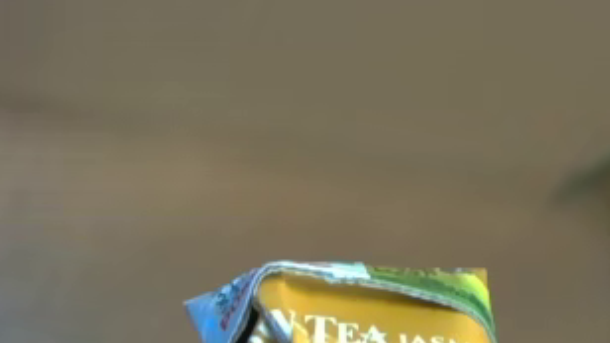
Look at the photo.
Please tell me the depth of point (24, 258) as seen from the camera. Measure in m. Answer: About 0.295m.
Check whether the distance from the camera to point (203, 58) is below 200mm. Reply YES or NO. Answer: NO.
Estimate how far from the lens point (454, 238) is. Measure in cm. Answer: About 48.9cm.
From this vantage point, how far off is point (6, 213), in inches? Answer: About 11.9in.
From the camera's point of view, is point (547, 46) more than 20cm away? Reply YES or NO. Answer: YES.
